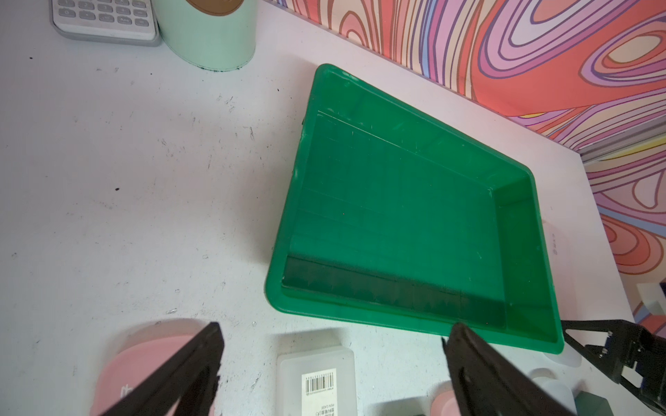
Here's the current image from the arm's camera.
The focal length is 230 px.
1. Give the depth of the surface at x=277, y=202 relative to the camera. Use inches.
~10.2 inches
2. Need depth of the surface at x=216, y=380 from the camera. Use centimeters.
~9.3 centimeters
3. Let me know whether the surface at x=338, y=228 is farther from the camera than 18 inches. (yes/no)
no
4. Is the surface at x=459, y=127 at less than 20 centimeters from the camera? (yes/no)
no
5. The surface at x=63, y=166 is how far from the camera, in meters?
~0.197 meters
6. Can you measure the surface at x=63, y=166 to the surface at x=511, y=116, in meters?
~0.756 meters
